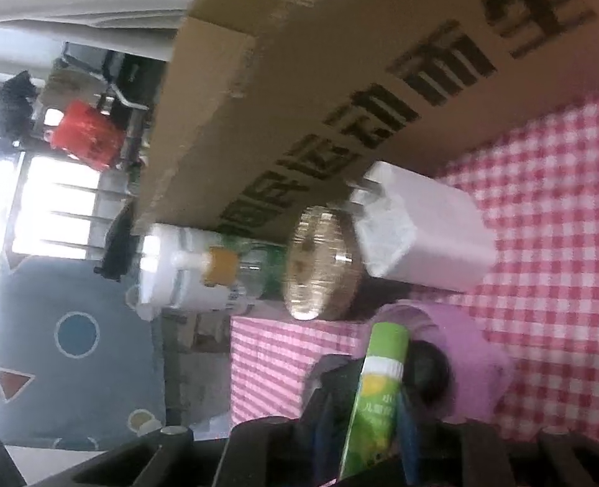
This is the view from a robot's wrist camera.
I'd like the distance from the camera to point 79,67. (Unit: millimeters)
2035mm

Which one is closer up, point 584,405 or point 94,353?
point 584,405

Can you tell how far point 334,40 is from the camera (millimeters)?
130mm

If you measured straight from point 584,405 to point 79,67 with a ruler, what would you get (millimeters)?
2455mm

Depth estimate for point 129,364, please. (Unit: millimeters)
2023mm

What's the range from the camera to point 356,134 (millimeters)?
184mm

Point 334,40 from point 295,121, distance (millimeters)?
49mm

